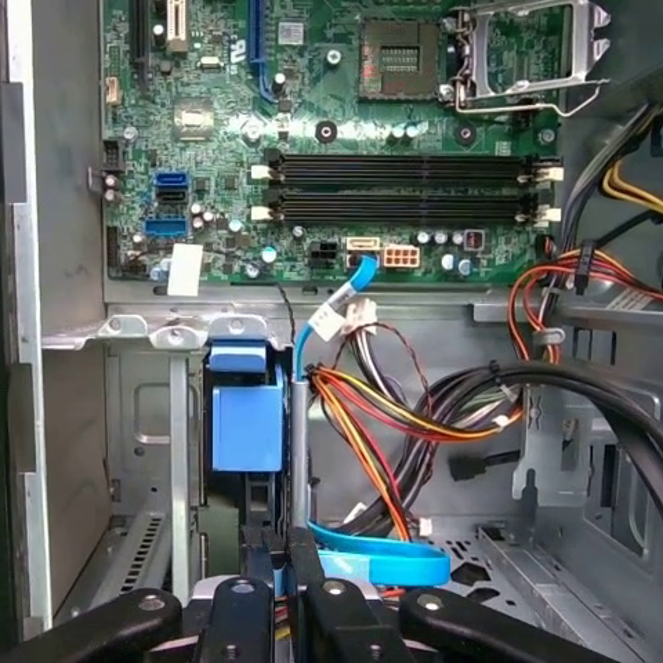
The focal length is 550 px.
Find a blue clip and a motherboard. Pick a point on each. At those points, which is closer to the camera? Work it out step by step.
Blue clip: at (391, 562), depth ≈ 18.8 cm
Motherboard: at (289, 137), depth ≈ 29.3 cm
Comparison: 18.8 < 29.3
Closer: blue clip
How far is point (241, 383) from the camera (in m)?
0.17
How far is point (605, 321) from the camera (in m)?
0.25
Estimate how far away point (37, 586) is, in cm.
16.0
